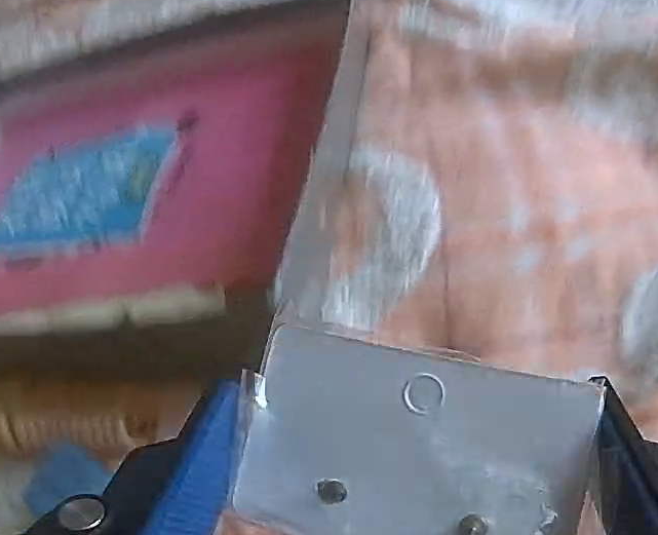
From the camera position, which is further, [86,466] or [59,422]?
[59,422]

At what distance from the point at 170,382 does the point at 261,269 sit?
0.188 ft

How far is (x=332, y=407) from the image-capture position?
4.49 inches

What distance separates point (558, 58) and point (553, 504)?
0.779 feet

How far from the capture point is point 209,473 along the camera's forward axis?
96 mm

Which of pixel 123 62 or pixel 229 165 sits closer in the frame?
pixel 229 165

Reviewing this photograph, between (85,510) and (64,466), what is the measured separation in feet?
0.465

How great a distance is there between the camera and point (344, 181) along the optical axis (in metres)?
0.270

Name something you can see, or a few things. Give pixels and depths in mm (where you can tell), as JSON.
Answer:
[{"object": "earring card", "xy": [375, 431], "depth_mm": 111}, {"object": "coiled tie", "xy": [56, 431]}]

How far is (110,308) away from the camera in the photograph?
0.862 ft

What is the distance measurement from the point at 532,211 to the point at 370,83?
12.5cm

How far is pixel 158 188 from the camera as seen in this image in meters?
0.306

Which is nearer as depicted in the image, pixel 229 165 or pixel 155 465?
pixel 155 465

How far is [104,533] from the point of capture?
0.072 metres

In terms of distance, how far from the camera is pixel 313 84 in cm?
32.8

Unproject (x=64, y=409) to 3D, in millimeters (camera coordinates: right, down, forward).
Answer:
(-106, 56, 230)

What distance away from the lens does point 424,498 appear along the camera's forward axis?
0.104 m

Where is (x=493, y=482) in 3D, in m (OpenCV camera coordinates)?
(0.028, 0.038, 0.103)
